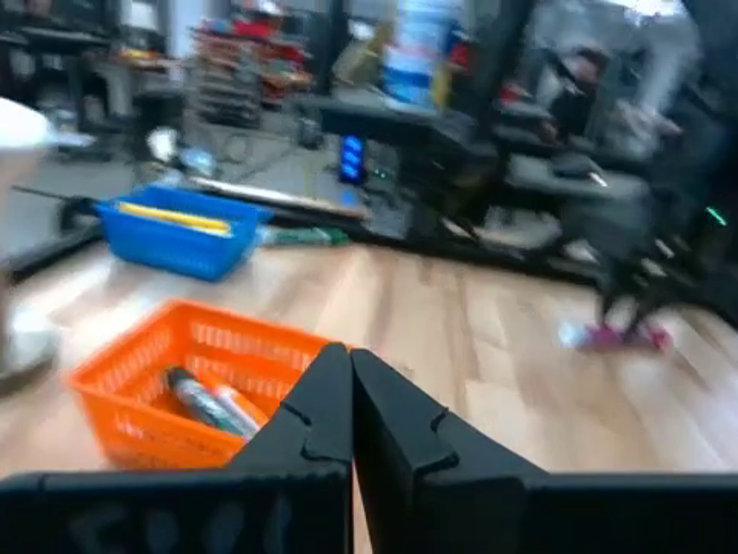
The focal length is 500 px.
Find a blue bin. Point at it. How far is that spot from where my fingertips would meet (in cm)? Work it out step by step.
Where the fingertips would meet: at (355, 368), depth ≈ 11.0 cm
Blue bin: at (162, 245), depth ≈ 50.0 cm
Forward = object depth - fingertip depth = 50.0 - 11.0 = 39.0 cm
Right of the fingertips ≈ -15.7 cm
Down from the fingertips ≈ -5.5 cm
Distance = √(forward² + right² + down²) = √(39.0² + (-15.7)² + (-5.5)²) = 42.4 cm
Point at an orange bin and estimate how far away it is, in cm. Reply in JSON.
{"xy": [197, 337], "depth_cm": 34.2}
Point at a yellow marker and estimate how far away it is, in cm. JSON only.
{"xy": [148, 213], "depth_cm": 53.7}
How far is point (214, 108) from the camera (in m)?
4.702
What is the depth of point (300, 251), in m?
0.615
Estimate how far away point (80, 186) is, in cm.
335.7
